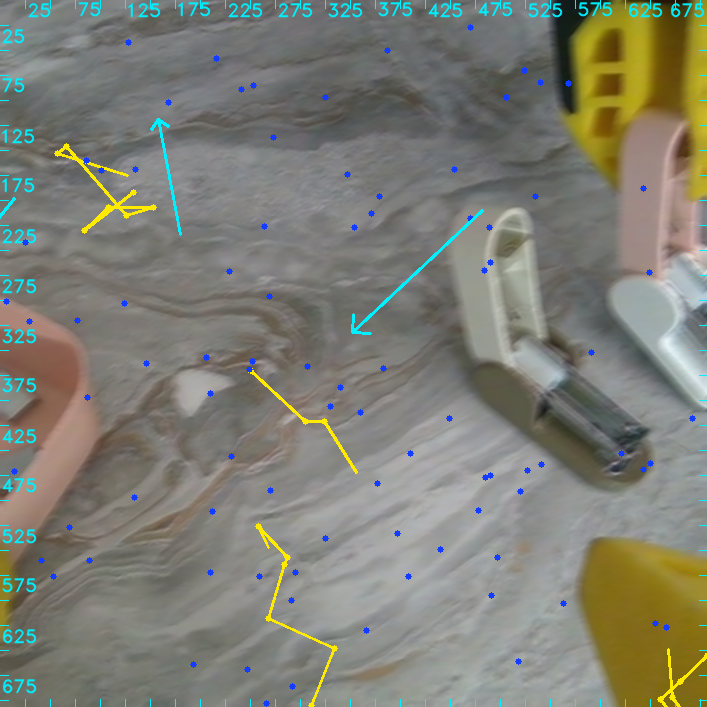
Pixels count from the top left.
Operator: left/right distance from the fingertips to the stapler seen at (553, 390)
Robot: 9.0 centimeters right
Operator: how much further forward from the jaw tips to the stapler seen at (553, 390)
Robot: approximately 10.7 centimeters
